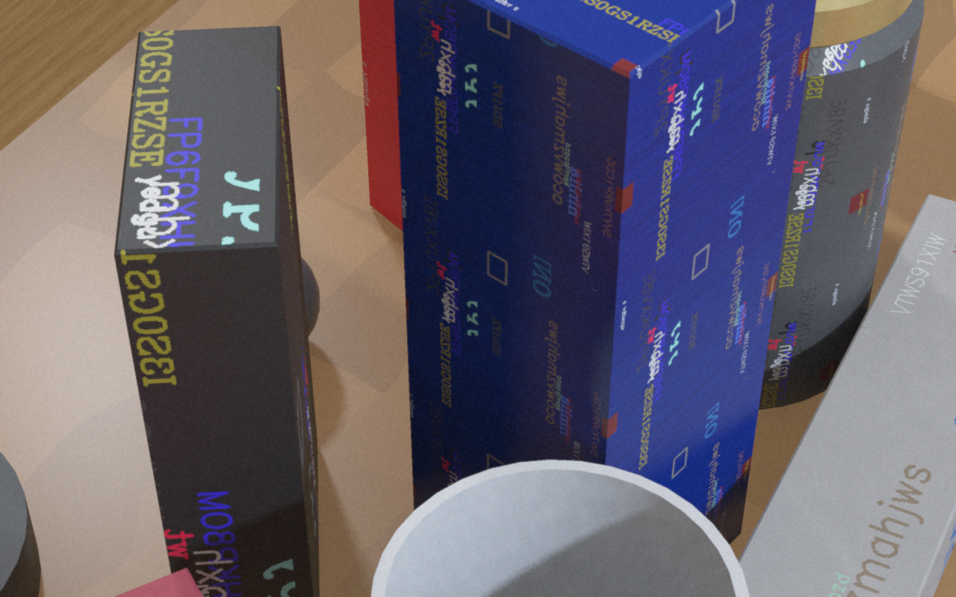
Query: Depth of pixel (710, 504) minus depth of the box at pixel (220, 310)? No need to be exact.
Result: 4 inches.
Query: Guess how far pixel (952, 388) is from the lens. No need to be exact.
Result: 21 inches.
Query: I need the depth offset of pixel (74, 545) relative to pixel (454, 508), please. No need to be exact.
Result: 4 inches.
Query: Checking: how far is pixel (440, 307) from my camera right now? No need to be exact.
Result: 18 inches.
Query: Give me the depth of pixel (414, 293). No need to be exact.
Result: 18 inches.
Query: how about pixel (402, 325), is it farther than 20 inches from the camera
(Y/N)
Result: Y.
Query: what's the real distance pixel (402, 325) to the box at pixel (220, 310)
No need to be exact.
Result: 8 inches.
Query: Give the 3D distance separating pixel (454, 508) and pixel (440, 307). No need to be exact.
Result: 2 inches.
